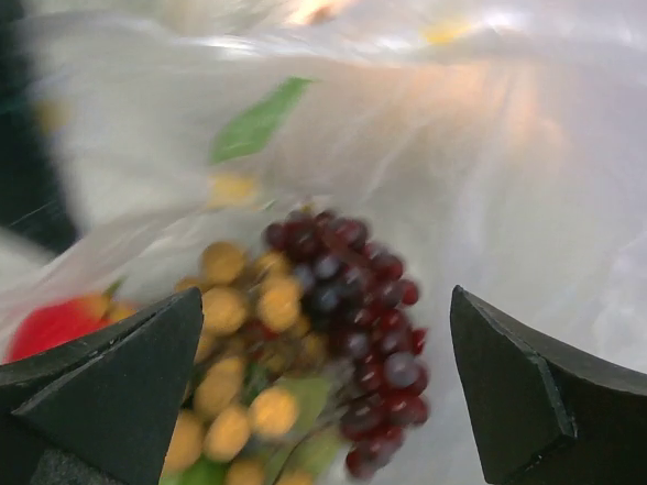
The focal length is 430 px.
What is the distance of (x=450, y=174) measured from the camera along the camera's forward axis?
1.232ft

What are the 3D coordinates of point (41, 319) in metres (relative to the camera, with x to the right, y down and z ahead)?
(-0.163, 0.044, 0.253)

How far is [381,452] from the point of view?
25.4cm

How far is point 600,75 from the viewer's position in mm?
360

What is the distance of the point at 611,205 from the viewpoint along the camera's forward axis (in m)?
0.395

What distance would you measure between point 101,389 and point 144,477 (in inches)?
1.36

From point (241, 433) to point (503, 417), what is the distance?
7.08 inches

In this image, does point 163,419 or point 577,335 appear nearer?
point 163,419

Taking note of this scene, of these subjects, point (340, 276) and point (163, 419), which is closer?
point (163, 419)

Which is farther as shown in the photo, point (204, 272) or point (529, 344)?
point (204, 272)

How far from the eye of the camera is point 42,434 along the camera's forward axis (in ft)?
0.239

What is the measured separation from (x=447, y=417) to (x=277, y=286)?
7.04 inches

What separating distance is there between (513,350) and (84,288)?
306 mm

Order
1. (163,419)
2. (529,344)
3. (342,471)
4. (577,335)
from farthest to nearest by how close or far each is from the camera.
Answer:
1. (577,335)
2. (342,471)
3. (163,419)
4. (529,344)

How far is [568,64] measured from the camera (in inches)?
14.24

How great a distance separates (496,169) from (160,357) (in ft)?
1.152

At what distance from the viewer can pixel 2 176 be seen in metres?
0.130

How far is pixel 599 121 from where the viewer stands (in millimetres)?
372

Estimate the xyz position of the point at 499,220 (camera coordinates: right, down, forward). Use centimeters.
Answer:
(15.9, -2.0, 38.6)

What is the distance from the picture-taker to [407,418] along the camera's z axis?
0.821ft

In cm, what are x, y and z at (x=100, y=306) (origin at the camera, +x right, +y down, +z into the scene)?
(-13.6, 3.9, 26.8)

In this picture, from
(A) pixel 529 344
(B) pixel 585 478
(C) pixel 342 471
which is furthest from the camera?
(C) pixel 342 471

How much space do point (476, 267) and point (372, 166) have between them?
0.126 meters
